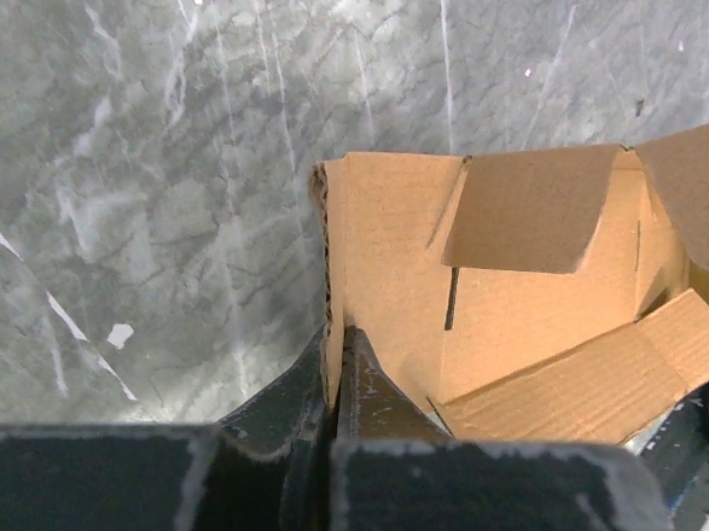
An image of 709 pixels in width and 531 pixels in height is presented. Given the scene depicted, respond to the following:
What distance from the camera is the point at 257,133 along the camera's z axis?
0.576 ft

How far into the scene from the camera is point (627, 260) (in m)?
0.258

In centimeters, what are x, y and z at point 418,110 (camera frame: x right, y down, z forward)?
(2.6, -6.2, 20.8)

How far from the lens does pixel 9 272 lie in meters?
0.143

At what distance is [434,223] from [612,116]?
0.168 m

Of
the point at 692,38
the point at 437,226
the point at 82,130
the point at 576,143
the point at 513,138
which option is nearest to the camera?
the point at 82,130

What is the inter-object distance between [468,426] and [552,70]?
17.0cm

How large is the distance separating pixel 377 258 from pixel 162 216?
68 mm

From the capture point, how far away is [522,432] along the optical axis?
0.672 feet

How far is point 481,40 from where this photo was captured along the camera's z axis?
22.1cm

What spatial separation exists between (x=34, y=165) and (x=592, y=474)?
15.7cm

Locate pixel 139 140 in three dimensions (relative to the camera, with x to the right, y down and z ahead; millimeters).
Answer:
(-64, -37, 157)

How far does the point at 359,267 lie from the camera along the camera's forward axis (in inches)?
6.06

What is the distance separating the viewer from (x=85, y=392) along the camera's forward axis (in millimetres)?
156

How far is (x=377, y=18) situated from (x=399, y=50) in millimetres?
14

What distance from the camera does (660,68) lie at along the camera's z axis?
292mm

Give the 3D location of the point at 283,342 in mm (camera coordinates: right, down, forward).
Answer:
(-26, 28, 188)

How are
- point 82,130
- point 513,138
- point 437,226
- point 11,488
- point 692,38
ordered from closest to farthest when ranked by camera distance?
point 11,488
point 82,130
point 437,226
point 513,138
point 692,38

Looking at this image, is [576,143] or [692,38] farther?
[692,38]

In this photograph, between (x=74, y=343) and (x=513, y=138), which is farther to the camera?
(x=513, y=138)

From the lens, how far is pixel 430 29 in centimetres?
20.7

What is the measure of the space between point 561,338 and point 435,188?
0.117m

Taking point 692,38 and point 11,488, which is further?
point 692,38
